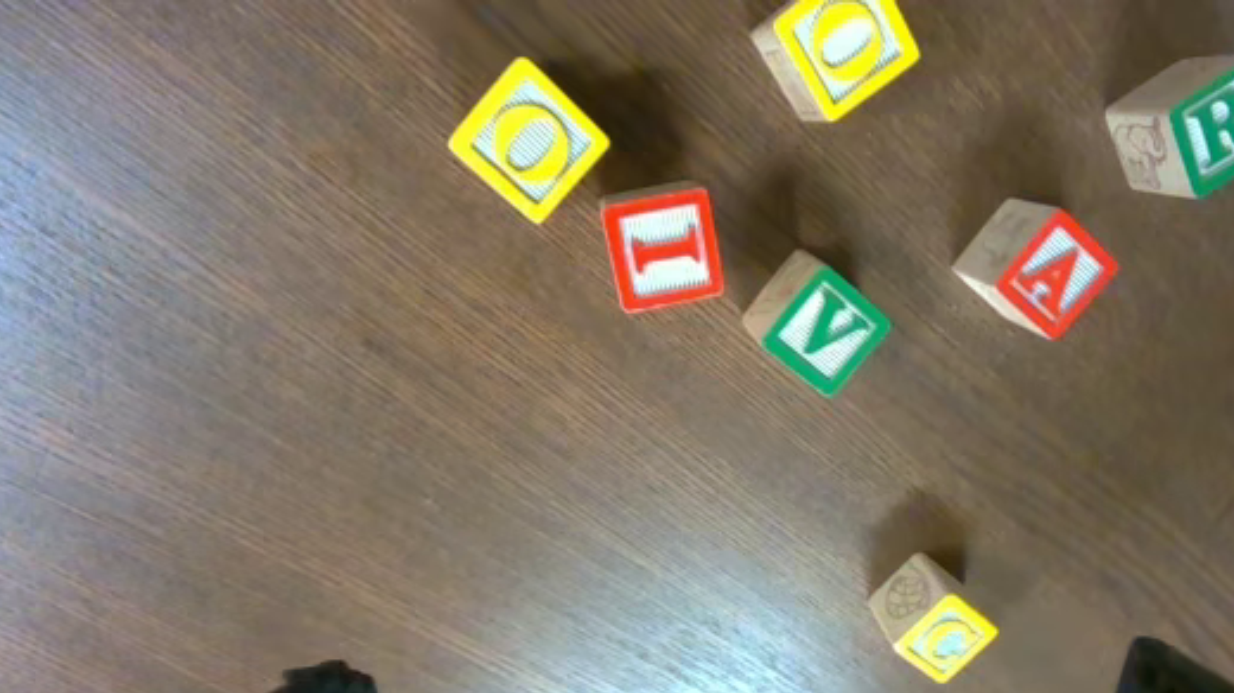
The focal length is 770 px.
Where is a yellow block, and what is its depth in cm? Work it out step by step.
Location: (952, 632)
Edge pixels: (919, 666), (975, 611)
Apparent size = sqrt((975 - 919)^2 + (666 - 611)^2) = 78 px
Physical size: about 2.9 cm
Distance = focal length * physical size / apparent size = 770 * 2.9 / 78 = 28.6 cm
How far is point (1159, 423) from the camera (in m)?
0.296
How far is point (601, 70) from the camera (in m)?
0.222
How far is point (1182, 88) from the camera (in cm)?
22.6
